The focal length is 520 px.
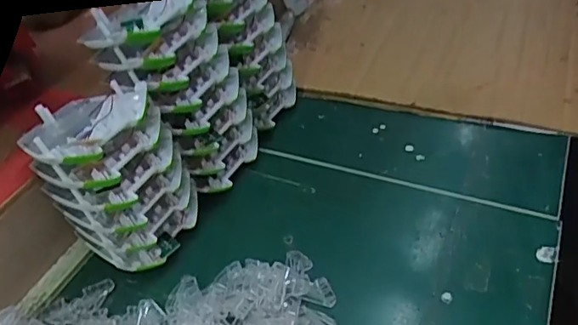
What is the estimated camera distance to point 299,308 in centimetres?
43.2

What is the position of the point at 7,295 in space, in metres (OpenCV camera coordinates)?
(-0.248, 0.117, 0.458)

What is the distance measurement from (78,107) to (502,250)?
0.41m

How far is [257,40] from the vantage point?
0.62 m

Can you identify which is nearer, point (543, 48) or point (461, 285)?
point (461, 285)

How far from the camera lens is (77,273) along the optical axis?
19.45 inches

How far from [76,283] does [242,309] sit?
0.17 metres

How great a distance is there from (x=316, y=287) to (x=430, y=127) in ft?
0.85

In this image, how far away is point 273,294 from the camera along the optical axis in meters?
0.43

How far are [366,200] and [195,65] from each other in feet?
0.72

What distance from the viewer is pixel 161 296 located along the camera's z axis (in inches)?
18.20

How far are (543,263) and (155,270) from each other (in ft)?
1.12

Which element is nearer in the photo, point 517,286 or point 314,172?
point 517,286

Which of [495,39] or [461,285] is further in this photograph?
[495,39]

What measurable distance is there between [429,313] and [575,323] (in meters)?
0.87

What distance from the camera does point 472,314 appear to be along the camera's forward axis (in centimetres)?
41.9

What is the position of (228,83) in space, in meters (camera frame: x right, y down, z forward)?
(-0.064, -0.082, 0.545)

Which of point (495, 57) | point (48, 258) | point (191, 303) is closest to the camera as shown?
point (191, 303)

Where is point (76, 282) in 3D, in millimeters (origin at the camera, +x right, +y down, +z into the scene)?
(-199, 113, 488)

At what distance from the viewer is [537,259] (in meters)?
0.45

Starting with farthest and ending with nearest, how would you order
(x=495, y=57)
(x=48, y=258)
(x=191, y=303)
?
(x=495, y=57), (x=48, y=258), (x=191, y=303)

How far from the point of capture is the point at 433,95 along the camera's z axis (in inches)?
27.74

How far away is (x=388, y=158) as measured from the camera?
1.852ft
